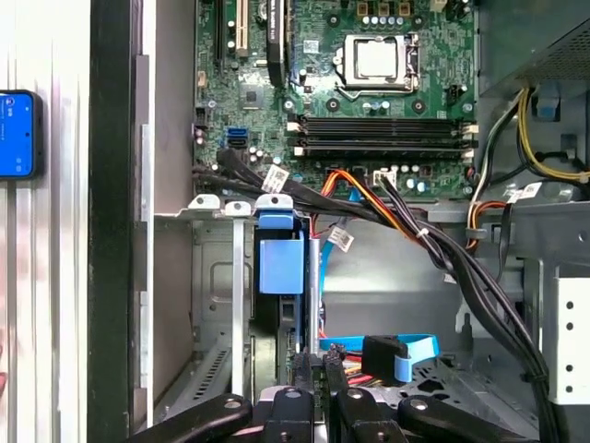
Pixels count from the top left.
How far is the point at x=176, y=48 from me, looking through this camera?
Close to 26.6 centimetres.
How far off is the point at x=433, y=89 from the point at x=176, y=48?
About 21.5 centimetres.
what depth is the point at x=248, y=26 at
It's about 30.9 centimetres away.
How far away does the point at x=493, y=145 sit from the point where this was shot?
Maybe 31.4 centimetres.
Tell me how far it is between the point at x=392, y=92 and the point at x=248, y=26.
That's roughly 13.6 centimetres.
